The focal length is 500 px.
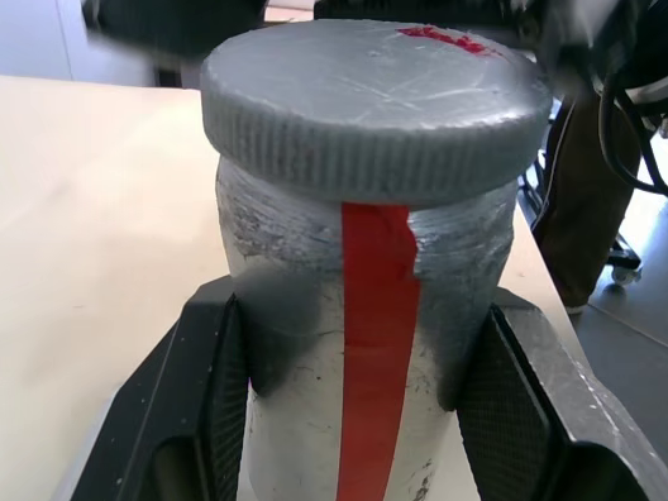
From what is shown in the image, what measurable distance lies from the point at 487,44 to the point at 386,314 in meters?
0.047

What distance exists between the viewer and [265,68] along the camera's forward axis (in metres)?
0.067

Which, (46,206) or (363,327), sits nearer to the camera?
(363,327)

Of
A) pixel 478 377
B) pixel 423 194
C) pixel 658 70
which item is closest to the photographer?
pixel 423 194

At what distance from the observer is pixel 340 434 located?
78 mm

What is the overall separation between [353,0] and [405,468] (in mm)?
113

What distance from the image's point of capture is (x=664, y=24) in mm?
230

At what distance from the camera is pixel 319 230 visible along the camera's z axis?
0.199ft

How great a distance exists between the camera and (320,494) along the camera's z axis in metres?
0.088

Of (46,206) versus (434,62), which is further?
(46,206)

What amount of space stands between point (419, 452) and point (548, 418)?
0.031 metres

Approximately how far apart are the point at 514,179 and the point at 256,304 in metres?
0.039

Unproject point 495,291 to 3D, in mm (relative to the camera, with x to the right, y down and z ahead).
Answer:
(24, 6, 74)

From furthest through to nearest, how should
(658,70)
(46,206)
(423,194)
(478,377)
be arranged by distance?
(46,206), (658,70), (478,377), (423,194)

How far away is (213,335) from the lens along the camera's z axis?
0.230ft

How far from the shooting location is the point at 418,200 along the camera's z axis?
0.058 meters

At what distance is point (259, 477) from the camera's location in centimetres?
10.1

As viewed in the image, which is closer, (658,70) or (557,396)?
(557,396)

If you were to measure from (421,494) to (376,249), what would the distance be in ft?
0.205

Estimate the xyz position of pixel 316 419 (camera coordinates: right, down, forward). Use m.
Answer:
(-0.003, 0.026, 0.077)

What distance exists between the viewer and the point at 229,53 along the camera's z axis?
2.78 inches

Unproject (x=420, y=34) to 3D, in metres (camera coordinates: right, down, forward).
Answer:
(0.014, -0.035, 0.083)
